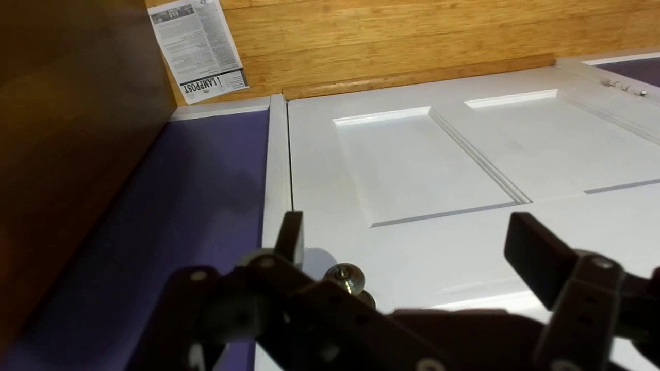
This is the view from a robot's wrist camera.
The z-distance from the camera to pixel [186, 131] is 43.1 inches.
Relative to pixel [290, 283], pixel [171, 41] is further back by 40.2 inches.
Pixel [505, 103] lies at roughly 42.1 inches from the camera.
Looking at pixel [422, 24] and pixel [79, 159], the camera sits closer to pixel [79, 159].
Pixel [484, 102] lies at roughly 42.6 inches from the camera.
